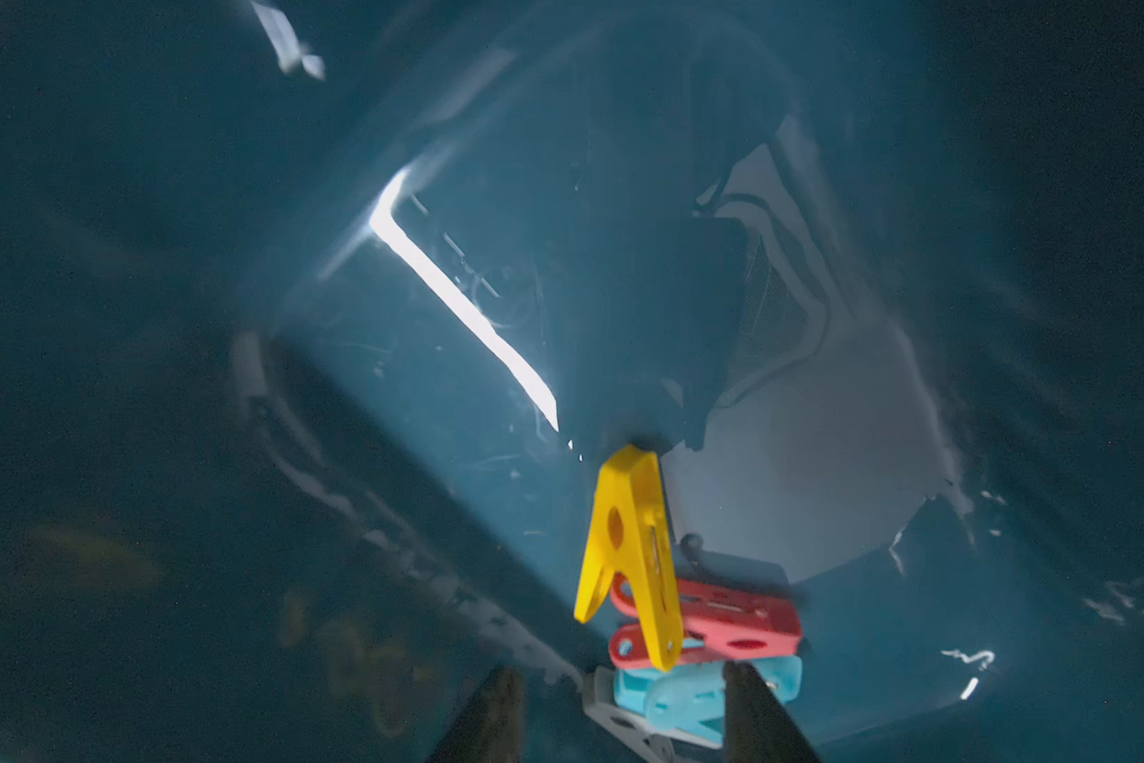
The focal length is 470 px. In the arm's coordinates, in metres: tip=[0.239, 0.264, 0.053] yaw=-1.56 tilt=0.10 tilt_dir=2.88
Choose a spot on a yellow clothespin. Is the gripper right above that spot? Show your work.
Yellow clothespin: pixel (628, 547)
Spot straight below the gripper: (631, 588)
Error right in the picture ≈ -0.001 m
Error up in the picture ≈ 0.009 m
Picture right, in the arm's axes = (cos(yaw), sin(yaw)) = (cos(-1.56), sin(-1.56)) = (0.011, -1.000)
Picture up, in the arm's axes = (-sin(yaw), cos(yaw)) = (1.000, 0.011)
Move = error right × picture right + error up × picture up = -0.001 × (0.011, -1.000) + 0.009 × (1.000, 0.011) = (0.009, 0.001) m
Goal = tip + move = (0.239, 0.264) + (0.009, 0.001) = (0.248, 0.265) m
Length of the move = √(0.009² + 0.001²) = 0.009 m
Lined up (within 0.02 m)? 0.009 < 0.02, so yes
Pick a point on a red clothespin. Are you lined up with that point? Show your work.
Red clothespin: pixel (744, 625)
Spot straight below the gripper: (631, 588)
Error right in the picture ≈ 0.032 m
Error up in the picture ≈ -0.025 m
Picture right, in the arm's axes = (cos(yaw), sin(yaw)) = (cos(-1.56), sin(-1.56)) = (0.011, -1.000)
Picture up, in the arm's axes = (-sin(yaw), cos(yaw)) = (1.000, 0.011)
Move = error right × picture right + error up × picture up = 0.032 × (0.011, -1.000) + (-0.025) × (1.000, 0.011) = (-0.025, -0.032) m
Goal = tip + move = (0.239, 0.264) + (-0.025, -0.032) = (0.214, 0.232) m
Length of the move = √((-0.025)² + (-0.032)²) = 0.041 m
Lined up (within 0.02 m)? 0.041 ≥ 0.02, so no
